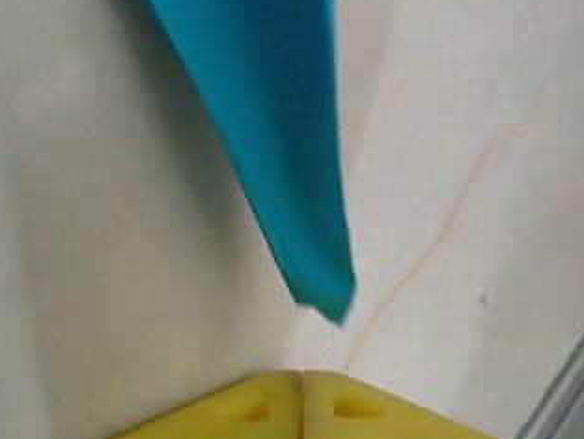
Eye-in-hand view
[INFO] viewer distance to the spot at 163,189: 7.4 cm
